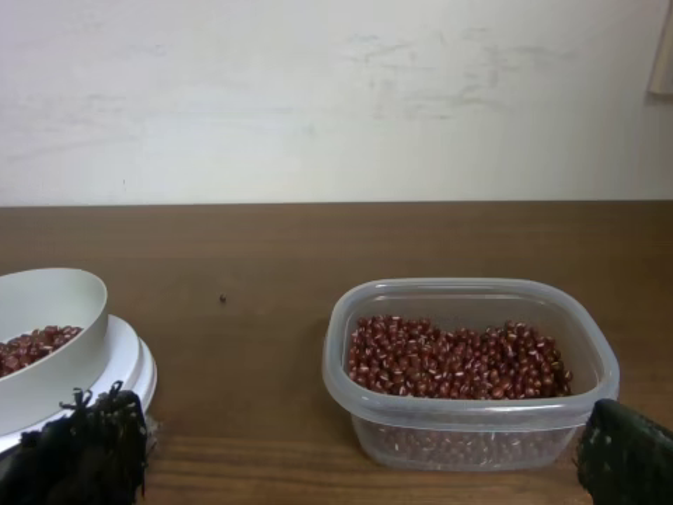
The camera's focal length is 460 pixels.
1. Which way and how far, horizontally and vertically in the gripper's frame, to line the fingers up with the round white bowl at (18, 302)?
9.7 inches to the left, 3.6 inches down
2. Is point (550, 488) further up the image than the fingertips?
no
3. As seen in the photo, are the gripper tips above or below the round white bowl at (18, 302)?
below
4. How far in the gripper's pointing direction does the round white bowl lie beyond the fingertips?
7.8 inches
